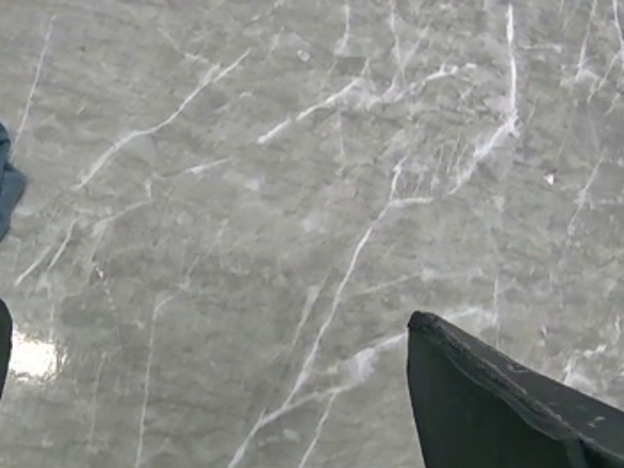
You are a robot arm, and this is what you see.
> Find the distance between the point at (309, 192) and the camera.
Its depth is about 38.4 centimetres.
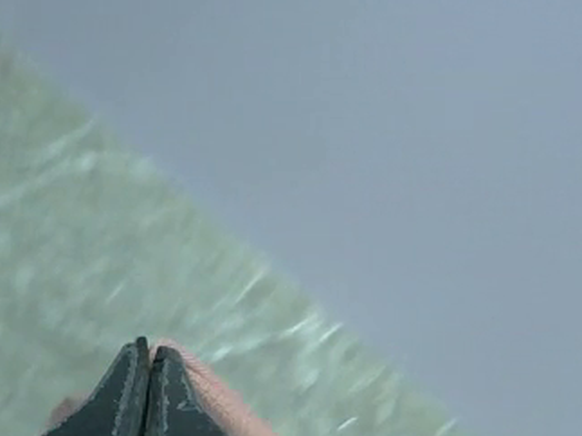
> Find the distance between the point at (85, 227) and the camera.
Its depth is about 62.9 centimetres.
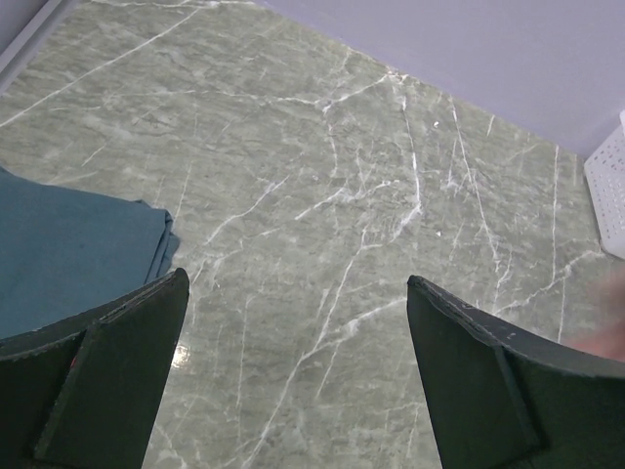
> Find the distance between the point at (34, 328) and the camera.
Its depth is about 27.8 centimetres.
